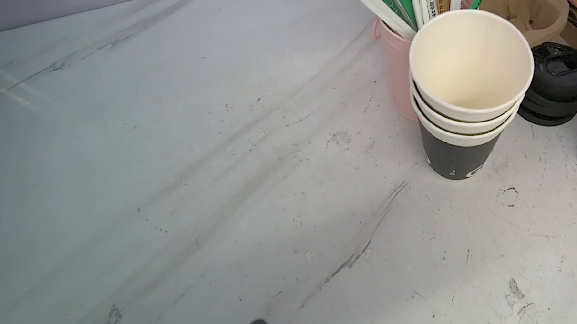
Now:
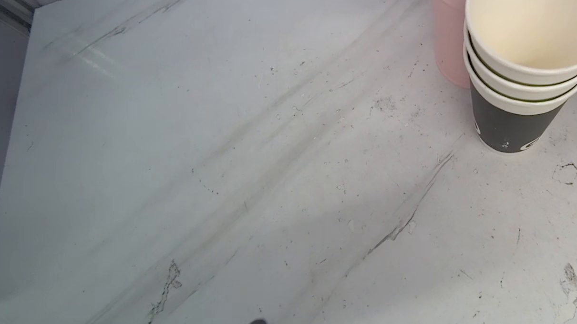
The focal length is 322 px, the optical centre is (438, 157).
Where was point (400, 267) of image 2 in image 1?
[357, 294]
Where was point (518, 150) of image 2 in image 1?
[464, 177]
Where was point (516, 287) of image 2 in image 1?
[466, 304]
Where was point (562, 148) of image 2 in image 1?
[504, 174]
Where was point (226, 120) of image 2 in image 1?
[177, 156]
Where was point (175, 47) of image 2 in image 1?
[121, 84]
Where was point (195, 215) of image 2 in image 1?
[141, 255]
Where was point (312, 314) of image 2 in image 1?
out of view
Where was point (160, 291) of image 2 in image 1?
out of view
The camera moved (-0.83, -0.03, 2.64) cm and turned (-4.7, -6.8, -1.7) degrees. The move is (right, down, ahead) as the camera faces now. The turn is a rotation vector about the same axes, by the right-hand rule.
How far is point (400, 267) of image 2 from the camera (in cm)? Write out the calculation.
In image 1: (357, 294)
Lens distortion: small, but non-square pixels can throw off triangulation
Depth by eye ≈ 27.8 cm
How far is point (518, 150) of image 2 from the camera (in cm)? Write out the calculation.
In image 1: (464, 177)
Lens distortion: small
Without the rotation = (464, 177) rotated by (4.7, 6.8, 1.7) degrees = (503, 152)
Parallax in x = 503 - 518 = -15 px
Pixels from centre = 503 - 438 = 65 px
Depth = (focal length * move right - pixels from centre * move ahead) / parallax = (322 * (-0.83) - 65 * 2.64) / (-15) = (-267.26 - 171.6) / (-15) = -438.86 / (-15) = 29.3 cm
